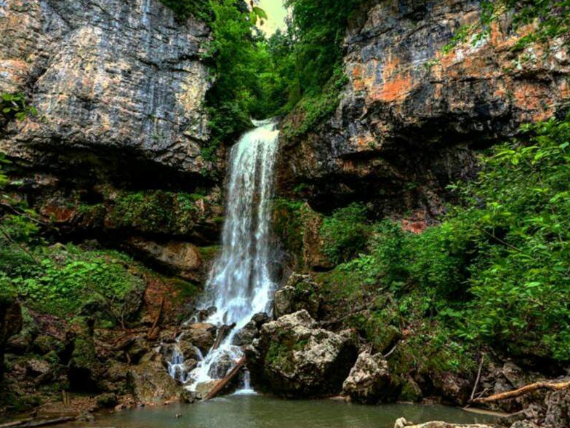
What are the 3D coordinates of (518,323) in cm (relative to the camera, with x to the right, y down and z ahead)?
(262, 123, 401)

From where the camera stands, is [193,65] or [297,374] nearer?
[297,374]

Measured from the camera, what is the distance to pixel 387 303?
865 cm

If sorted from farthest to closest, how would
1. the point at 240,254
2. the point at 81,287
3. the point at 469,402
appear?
1. the point at 240,254
2. the point at 81,287
3. the point at 469,402

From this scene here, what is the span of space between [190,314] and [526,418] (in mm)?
10398

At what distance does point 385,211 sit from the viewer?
45.3 feet

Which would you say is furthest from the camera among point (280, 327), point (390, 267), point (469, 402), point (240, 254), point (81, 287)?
point (240, 254)

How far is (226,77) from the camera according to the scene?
53.9ft

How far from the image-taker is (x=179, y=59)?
14.8 meters

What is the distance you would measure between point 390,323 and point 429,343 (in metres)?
1.05

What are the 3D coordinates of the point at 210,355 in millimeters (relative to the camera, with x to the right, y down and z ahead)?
(-1934, 3671, 9270)

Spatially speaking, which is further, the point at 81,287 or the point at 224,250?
the point at 224,250

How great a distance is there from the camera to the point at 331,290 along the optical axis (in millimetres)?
9993

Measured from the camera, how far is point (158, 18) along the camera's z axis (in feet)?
48.1

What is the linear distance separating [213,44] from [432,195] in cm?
1111

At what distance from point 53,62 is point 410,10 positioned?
1273cm

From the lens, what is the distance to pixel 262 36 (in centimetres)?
2548

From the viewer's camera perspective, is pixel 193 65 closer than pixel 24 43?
No

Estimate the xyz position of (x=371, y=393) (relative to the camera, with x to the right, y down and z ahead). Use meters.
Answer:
(1.53, 3.15, 6.27)

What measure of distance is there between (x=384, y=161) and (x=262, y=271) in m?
6.00

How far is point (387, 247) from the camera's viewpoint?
29.9ft

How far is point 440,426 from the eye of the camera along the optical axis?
391cm

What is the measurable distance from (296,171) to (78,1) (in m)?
10.4
